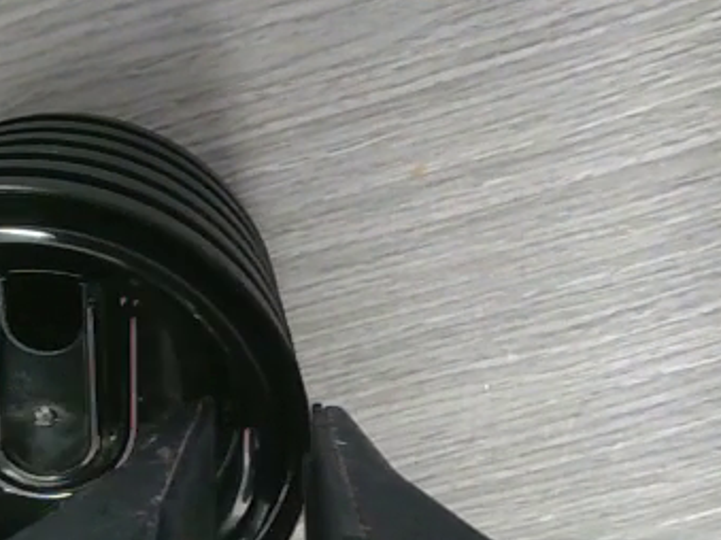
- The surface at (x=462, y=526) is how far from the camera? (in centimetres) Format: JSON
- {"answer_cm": 9.0}
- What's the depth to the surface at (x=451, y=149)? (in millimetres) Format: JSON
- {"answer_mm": 199}
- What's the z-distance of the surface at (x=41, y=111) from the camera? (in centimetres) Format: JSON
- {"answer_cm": 18.7}
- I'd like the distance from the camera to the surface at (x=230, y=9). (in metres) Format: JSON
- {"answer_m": 0.187}
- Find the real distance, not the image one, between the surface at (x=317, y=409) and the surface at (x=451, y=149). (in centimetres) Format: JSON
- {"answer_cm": 8.4}
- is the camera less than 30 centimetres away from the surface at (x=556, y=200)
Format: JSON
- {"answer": true}
